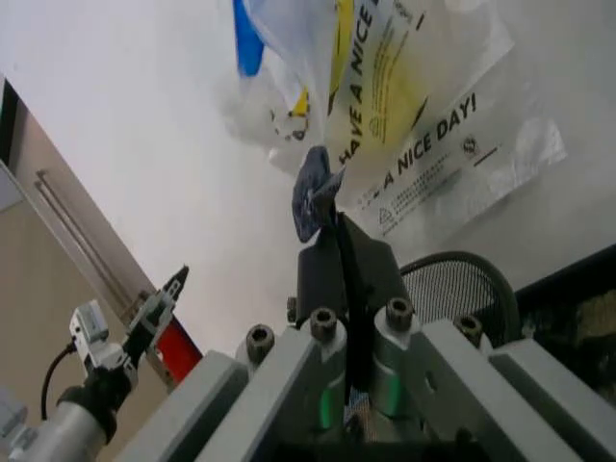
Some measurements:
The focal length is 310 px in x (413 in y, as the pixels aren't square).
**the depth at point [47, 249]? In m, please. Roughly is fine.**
1.85 m from the camera.

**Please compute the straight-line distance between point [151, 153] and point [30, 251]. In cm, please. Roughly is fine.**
Roughly 163 cm in a straight line.

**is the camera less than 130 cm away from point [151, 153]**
Yep.

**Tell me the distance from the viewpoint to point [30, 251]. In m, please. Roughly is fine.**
Looks like 1.78 m.

